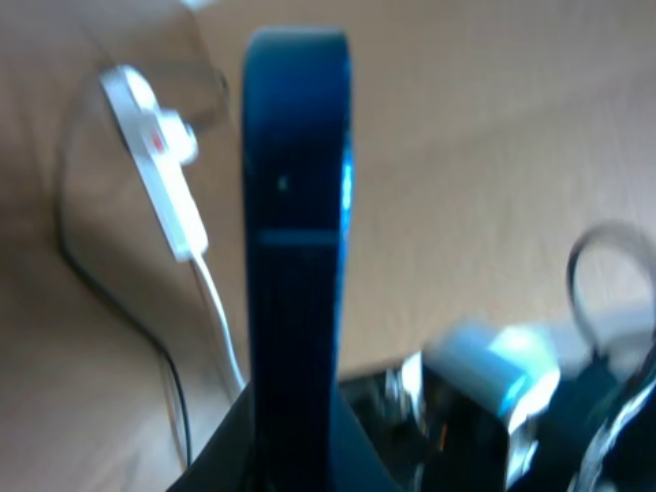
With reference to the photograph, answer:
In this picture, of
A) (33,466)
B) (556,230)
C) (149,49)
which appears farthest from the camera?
(556,230)

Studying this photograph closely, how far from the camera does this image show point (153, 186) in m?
0.476

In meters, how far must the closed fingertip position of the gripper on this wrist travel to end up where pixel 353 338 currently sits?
0.901

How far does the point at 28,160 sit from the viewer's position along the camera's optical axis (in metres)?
0.319

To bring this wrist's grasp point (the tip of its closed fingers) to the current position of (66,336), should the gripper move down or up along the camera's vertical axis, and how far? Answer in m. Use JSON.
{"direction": "down", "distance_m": 0.031}

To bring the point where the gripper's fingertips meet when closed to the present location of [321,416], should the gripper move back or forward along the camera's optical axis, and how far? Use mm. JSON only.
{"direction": "back", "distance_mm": 31}

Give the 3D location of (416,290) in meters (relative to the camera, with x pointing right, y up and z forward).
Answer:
(0.180, -0.092, 0.934)

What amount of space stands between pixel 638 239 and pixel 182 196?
0.828m

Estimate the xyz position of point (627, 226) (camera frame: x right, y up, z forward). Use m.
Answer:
(0.555, 0.037, 0.857)

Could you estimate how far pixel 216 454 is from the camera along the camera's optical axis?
62mm

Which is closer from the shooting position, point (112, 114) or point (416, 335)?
point (112, 114)

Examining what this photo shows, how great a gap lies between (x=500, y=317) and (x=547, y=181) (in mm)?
283

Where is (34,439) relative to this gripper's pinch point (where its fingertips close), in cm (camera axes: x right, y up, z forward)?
(-17.1, -8.4, 16.1)

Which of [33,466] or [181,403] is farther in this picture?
[181,403]

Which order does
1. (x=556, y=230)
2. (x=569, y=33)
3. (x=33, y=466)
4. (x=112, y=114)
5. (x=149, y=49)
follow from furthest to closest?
(x=556, y=230), (x=569, y=33), (x=149, y=49), (x=112, y=114), (x=33, y=466)

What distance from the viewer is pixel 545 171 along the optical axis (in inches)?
33.51

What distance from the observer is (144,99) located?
47.4 cm

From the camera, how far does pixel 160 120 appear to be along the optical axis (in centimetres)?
44.7

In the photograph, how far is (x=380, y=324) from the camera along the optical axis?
0.963m

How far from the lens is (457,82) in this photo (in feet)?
2.728

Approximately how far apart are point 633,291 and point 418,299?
1.317 feet

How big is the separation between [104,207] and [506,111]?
2.364ft

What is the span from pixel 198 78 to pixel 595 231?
2.580 feet

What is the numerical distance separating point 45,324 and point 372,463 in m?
0.305

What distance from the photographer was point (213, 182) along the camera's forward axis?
27.36 inches

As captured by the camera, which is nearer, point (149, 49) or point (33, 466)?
point (33, 466)

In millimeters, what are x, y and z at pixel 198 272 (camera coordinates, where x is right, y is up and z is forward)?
(-160, -33, 539)
